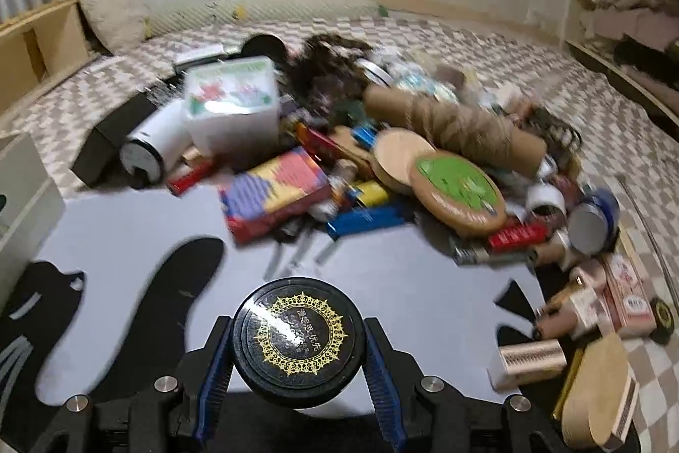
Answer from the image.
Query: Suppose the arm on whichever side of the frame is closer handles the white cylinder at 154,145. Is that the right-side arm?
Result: no
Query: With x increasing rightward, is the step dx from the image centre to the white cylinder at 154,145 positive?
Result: no
